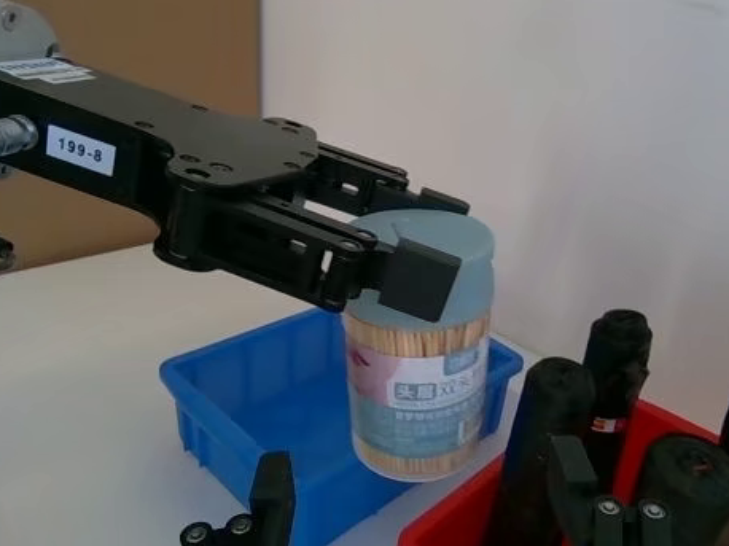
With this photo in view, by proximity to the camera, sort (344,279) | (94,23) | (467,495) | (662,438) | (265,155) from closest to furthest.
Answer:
(344,279)
(265,155)
(662,438)
(467,495)
(94,23)

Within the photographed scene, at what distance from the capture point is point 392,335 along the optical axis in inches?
7.19

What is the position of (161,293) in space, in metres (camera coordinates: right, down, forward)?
(-0.224, 0.023, 0.712)

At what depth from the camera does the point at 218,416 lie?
431 mm

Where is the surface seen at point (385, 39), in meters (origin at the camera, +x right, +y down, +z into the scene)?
(0.025, -0.263, 0.702)

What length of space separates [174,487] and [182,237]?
0.358 metres

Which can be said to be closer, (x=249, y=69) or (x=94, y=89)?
(x=94, y=89)

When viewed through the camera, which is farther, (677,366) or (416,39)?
(416,39)

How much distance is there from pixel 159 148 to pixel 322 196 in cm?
7.5

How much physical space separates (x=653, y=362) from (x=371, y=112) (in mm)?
420

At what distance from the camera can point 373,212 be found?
0.776 feet

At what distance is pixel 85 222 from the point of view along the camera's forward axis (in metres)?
0.793

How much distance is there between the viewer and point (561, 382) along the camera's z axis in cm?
31.8

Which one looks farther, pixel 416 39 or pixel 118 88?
pixel 416 39

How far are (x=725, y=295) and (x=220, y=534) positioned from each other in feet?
1.580

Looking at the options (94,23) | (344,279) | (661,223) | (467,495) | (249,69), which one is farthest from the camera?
(249,69)

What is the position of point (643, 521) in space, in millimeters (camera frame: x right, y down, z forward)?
(61, 54, 133)

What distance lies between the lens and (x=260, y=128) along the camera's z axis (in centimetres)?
21.6

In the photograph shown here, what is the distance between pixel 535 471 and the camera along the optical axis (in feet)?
1.091

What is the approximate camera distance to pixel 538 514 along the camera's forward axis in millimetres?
344

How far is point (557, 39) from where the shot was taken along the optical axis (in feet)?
1.805

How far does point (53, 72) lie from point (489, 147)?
49.4 centimetres

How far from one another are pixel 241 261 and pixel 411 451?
86 mm
